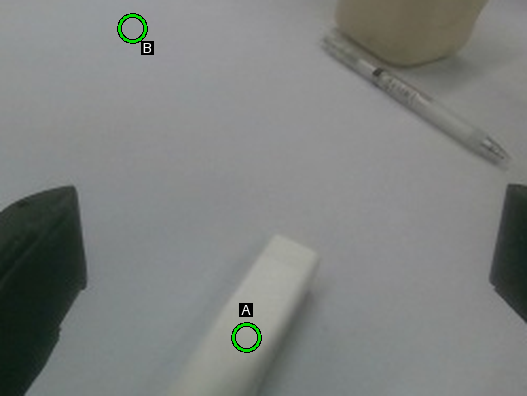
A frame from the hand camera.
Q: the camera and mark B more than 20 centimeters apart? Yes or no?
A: yes
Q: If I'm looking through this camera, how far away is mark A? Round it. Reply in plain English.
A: Measured from the camera, mark A is 14 centimeters away.
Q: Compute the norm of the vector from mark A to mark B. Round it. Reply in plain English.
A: distance from mark A to mark B is roughly 25 centimeters
